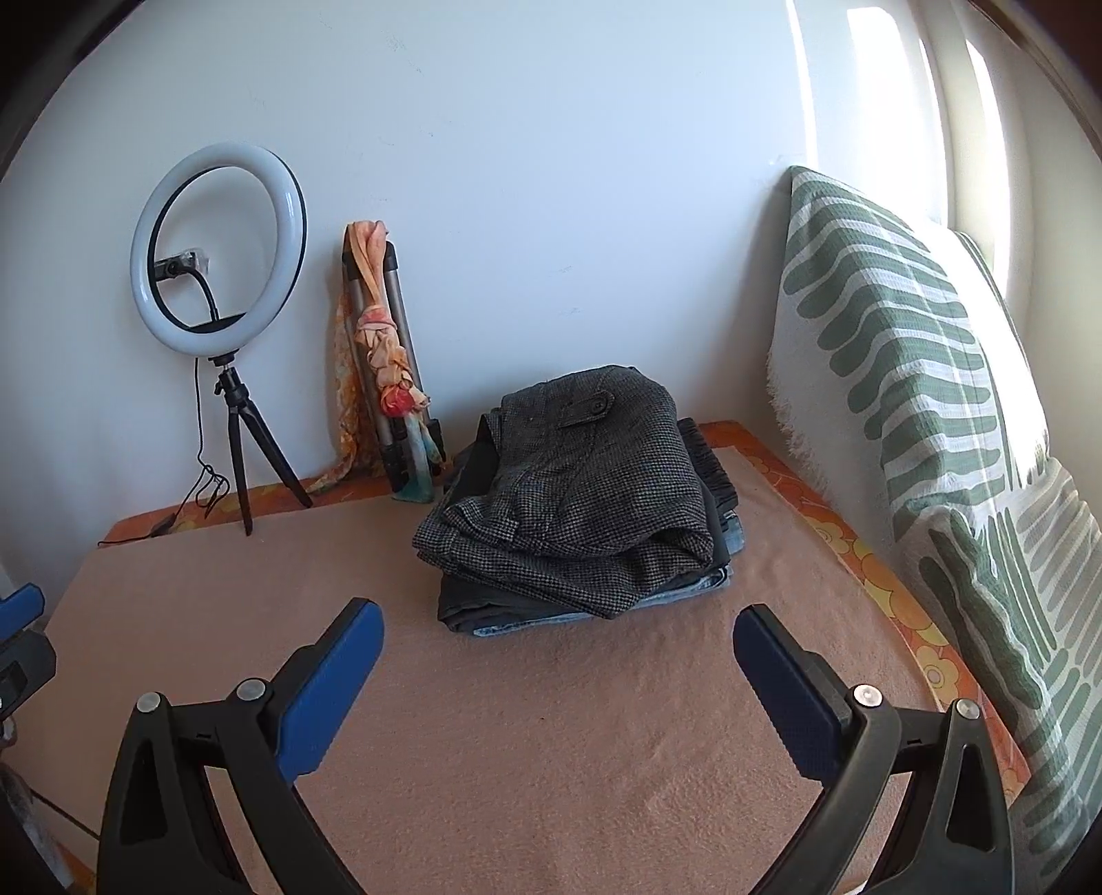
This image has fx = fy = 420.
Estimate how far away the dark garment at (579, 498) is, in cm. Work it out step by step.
Physical size: about 21.4 cm
Endpoints: (419, 551), (690, 462)
Size in pixels = sqrt((690 - 419)^2 + (551 - 462)^2) = 285 px
Distance from the camera = focal length * physical size / size in pixels = 420 * 21.4 / 285 = 31.5 cm
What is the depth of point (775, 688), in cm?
8.2
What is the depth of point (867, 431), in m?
0.424
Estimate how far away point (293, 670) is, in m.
0.072
